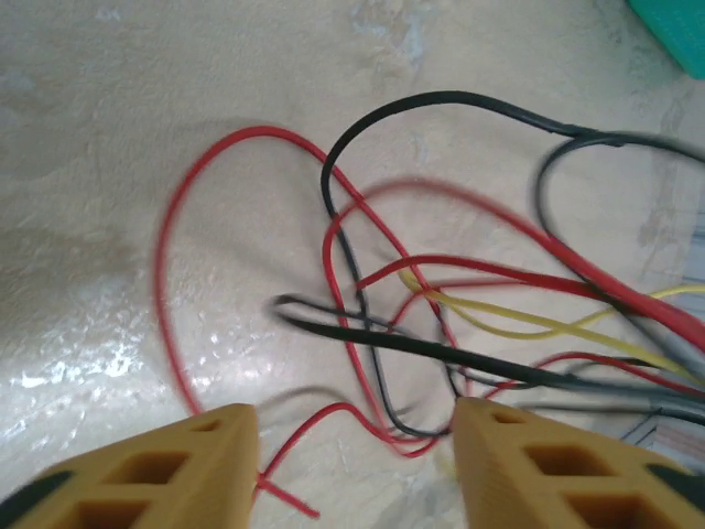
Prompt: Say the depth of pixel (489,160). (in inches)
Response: 9.1 in

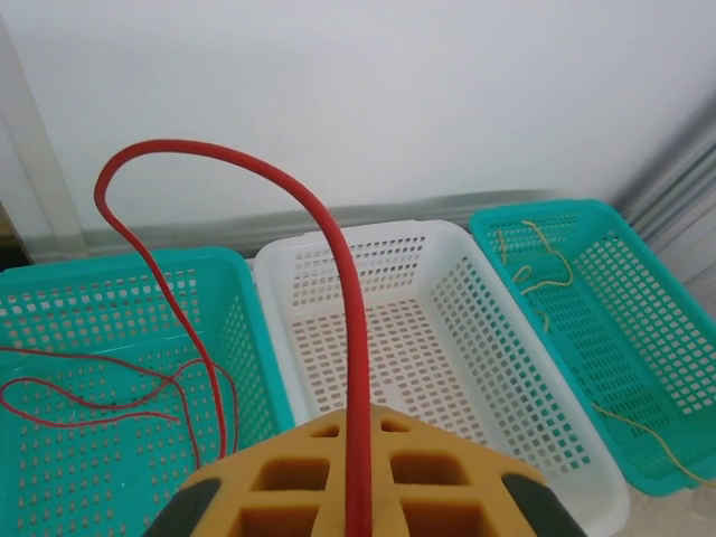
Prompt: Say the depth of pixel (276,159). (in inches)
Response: 20.7 in

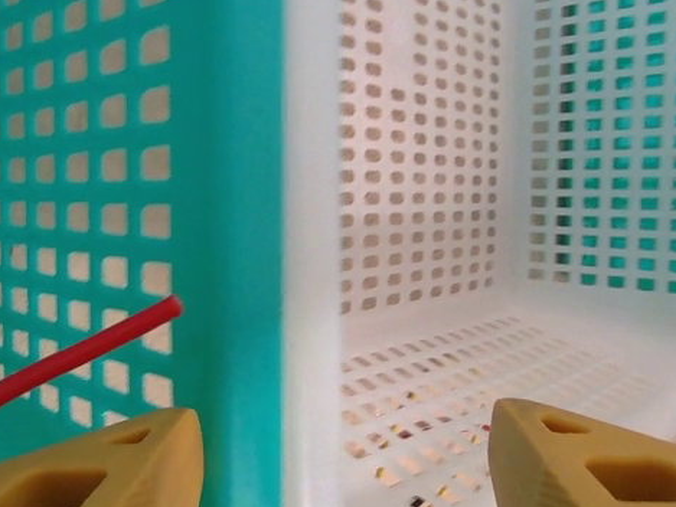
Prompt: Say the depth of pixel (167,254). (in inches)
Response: 3.9 in

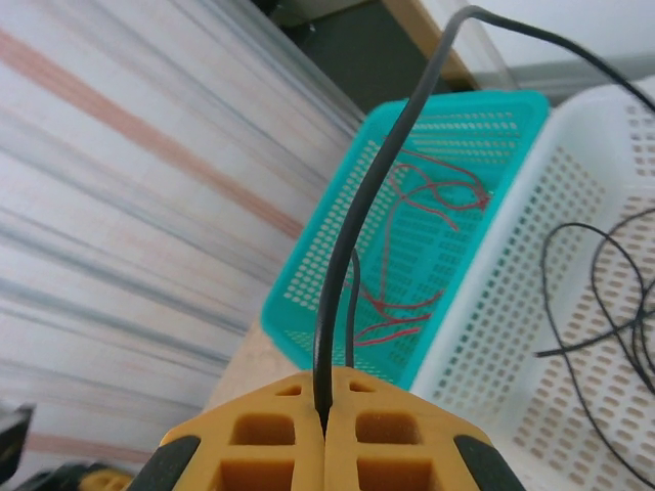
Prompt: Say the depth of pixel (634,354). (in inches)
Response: 12.6 in

